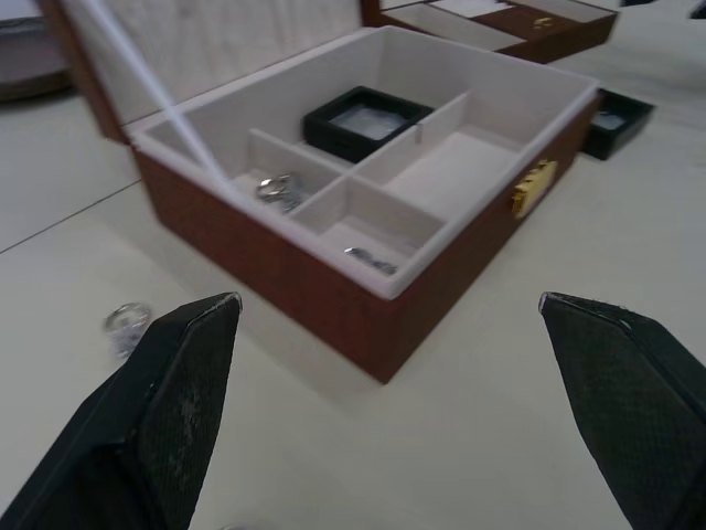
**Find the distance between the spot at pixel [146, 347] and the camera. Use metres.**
Roughly 0.068 metres.

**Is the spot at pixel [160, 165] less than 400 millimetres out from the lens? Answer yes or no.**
Yes.

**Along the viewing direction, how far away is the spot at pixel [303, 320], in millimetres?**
Approximately 196 millimetres.

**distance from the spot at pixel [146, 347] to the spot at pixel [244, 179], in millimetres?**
Close to 223 millimetres.

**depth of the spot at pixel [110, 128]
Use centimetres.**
Around 21.8 centimetres.

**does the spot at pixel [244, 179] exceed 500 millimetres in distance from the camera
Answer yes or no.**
No.

